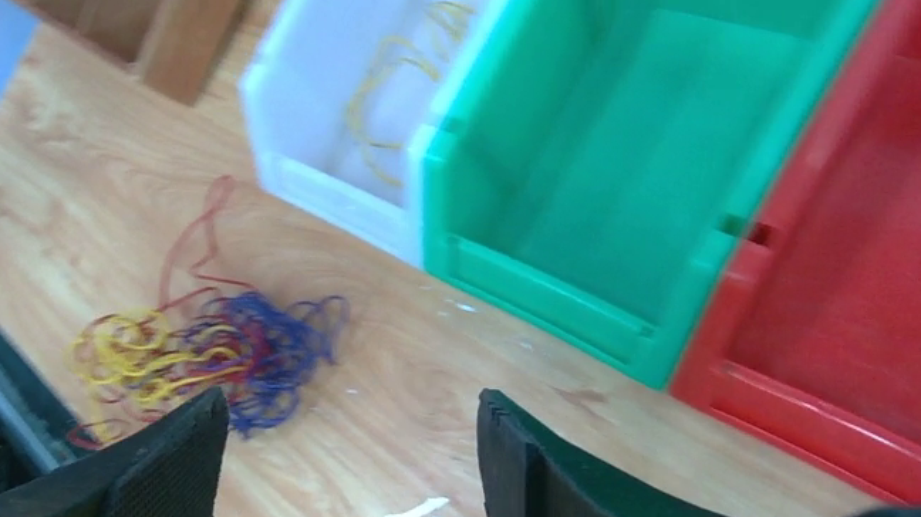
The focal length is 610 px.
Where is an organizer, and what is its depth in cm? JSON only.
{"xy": [641, 93], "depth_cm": 29.4}
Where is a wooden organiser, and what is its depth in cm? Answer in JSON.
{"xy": [155, 29], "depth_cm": 39.8}
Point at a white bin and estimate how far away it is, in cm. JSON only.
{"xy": [319, 54], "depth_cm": 33.2}
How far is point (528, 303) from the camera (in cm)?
26.7
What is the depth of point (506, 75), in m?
0.254
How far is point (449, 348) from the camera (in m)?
0.319
